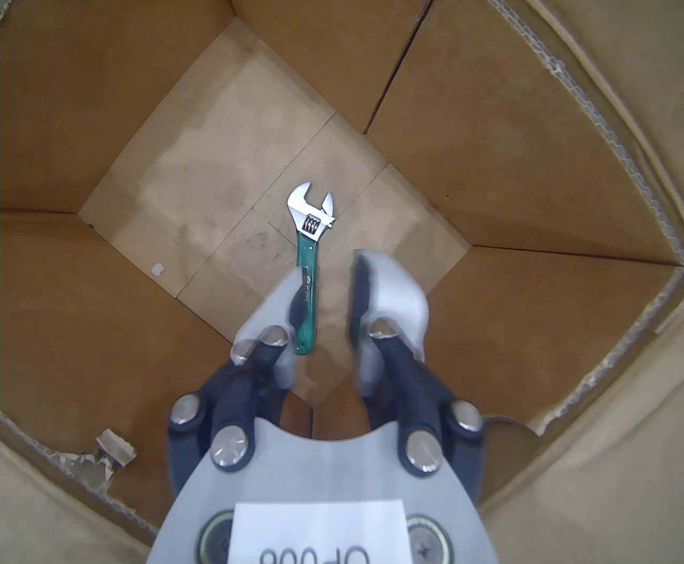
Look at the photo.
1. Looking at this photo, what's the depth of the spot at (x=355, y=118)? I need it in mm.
205 mm.
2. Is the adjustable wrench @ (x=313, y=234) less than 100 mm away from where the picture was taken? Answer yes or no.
No.
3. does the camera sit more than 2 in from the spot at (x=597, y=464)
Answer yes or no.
Yes.
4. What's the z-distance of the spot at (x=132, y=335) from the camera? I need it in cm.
17.3 cm.
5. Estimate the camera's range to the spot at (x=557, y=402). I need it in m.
0.099 m.
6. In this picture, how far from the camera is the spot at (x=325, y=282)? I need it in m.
0.242 m.
